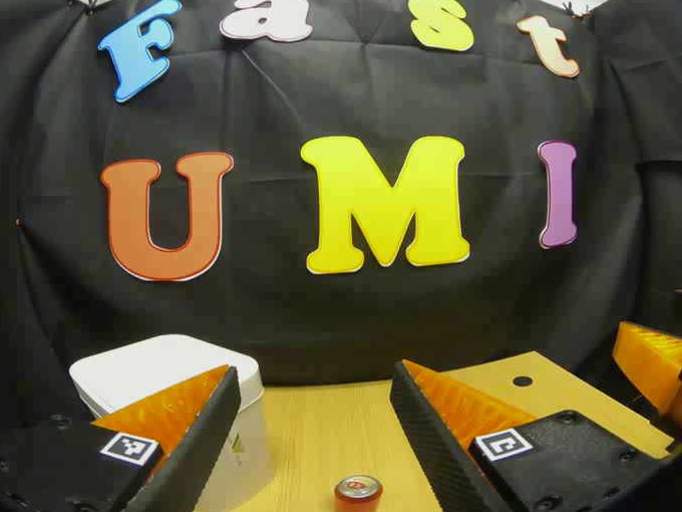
depth to the wooden table near (323, 439):
53.0 centimetres
the point at (555, 398) depth estimate:
59.2 centimetres
measured depth of the point at (425, 147):
60.4 centimetres
Euclidean distance the wooden table near (323, 439) to the point at (288, 141):
66.2 centimetres
the point at (296, 424) range from camera:
57.8 centimetres
z offset the point at (57, 334) from the point at (406, 381):
40.9 centimetres
measured depth of the point at (288, 141):
57.5 centimetres
